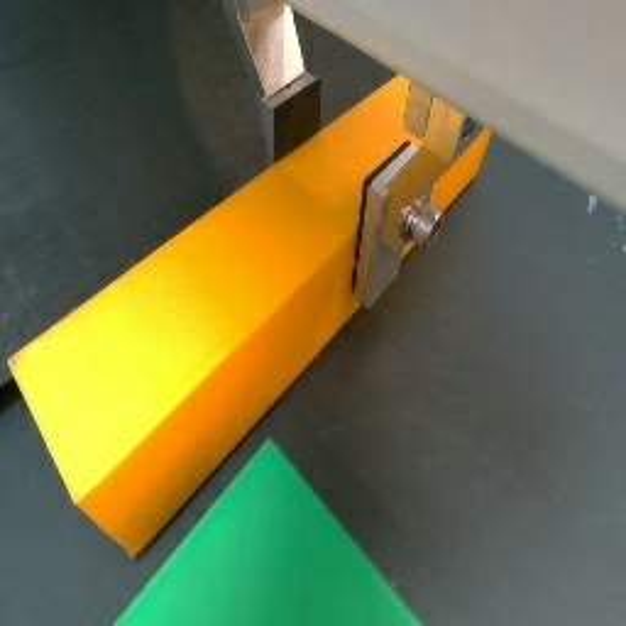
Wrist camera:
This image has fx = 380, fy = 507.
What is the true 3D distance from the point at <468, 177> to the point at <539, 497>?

approximately 4.7 inches

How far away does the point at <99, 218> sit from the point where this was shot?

approximately 5.7 inches

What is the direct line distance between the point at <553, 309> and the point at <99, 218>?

approximately 7.2 inches

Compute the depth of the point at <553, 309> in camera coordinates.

approximately 6.1 inches

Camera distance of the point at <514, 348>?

approximately 5.8 inches

